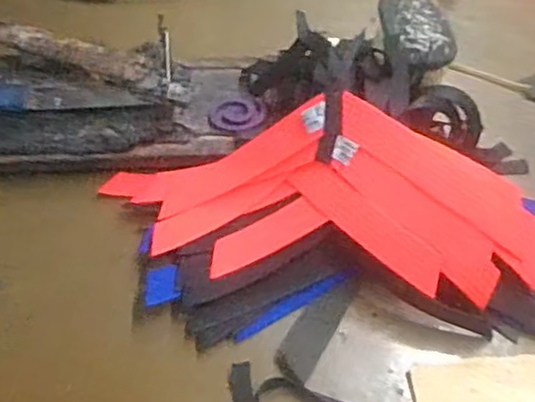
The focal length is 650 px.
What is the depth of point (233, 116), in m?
0.670
